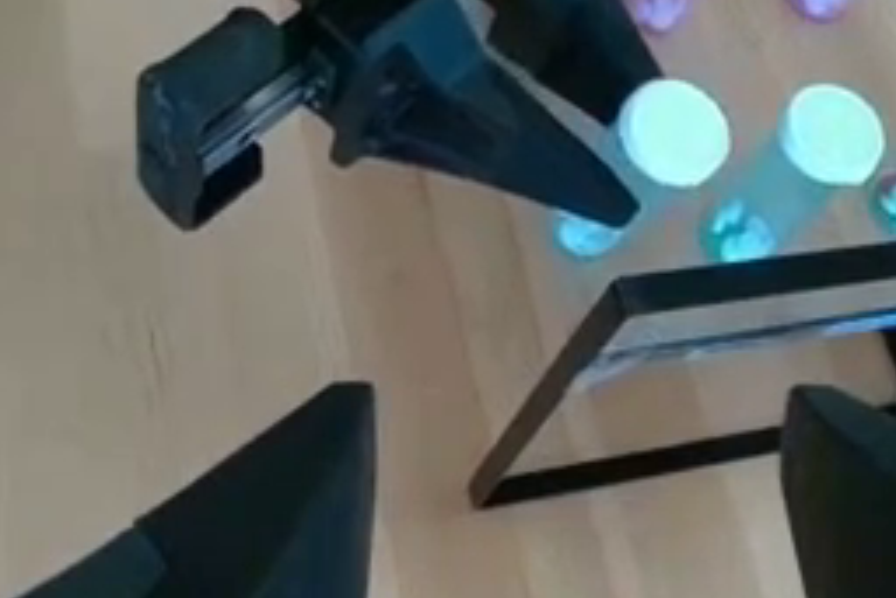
Q1. How wide should I open the fingers to get around the white cap @ x=673, y=138?
A1. 28 mm

